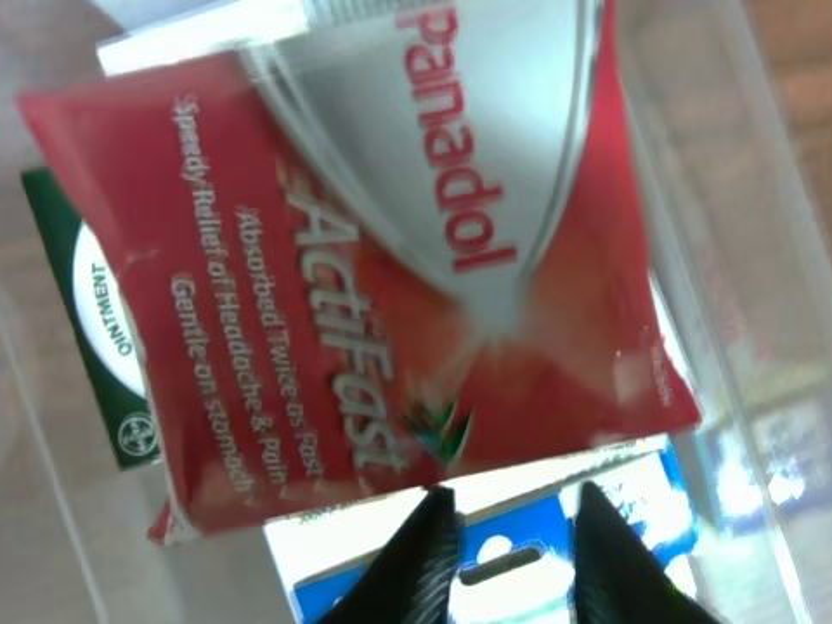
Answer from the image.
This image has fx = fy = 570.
> Determine the lateral and vertical displacement of the end effector required to align it with the container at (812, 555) in the gripper's own frame.
Options: 9.7 cm to the right, 7.2 cm down | 9.7 cm to the left, 7.2 cm up | 9.7 cm to the left, 7.2 cm down | 9.7 cm to the right, 7.2 cm up
9.7 cm to the right, 7.2 cm down
> I'd like the distance from the camera to the container.
Options: 9.1 cm | 17.4 cm
17.4 cm
